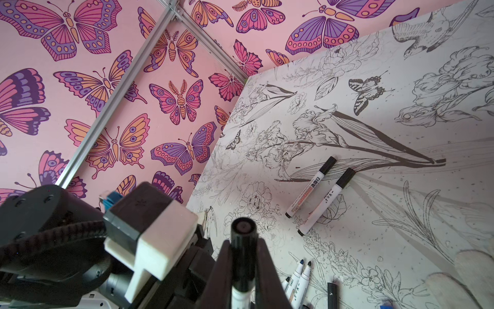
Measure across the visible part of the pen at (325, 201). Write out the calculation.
Actual span: about 13.7 cm
Opposite edges: (299, 234), (352, 169)
Span in the image = sqrt((352 - 299)^2 + (234 - 169)^2) = 84 px
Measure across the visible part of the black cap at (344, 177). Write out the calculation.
Actual span: about 3.4 cm
Opposite edges: (339, 185), (352, 169)
Span in the image = sqrt((352 - 339)^2 + (185 - 169)^2) = 21 px
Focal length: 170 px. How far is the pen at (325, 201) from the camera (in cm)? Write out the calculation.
Depth = focal length * actual span / span in the image = 170 * 13.7 / 84 = 27.7 cm
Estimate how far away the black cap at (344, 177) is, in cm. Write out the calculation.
Depth = focal length * actual span / span in the image = 170 * 3.4 / 21 = 27.5 cm
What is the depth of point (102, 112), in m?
0.571
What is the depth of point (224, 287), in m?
0.064
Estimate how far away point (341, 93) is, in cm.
38.4
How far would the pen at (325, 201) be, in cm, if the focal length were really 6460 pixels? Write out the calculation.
Depth = focal length * actual span / span in the image = 6460 * 13.7 / 84 = 1053.6 cm
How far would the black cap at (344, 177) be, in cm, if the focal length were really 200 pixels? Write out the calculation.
Depth = focal length * actual span / span in the image = 200 * 3.4 / 21 = 32.4 cm
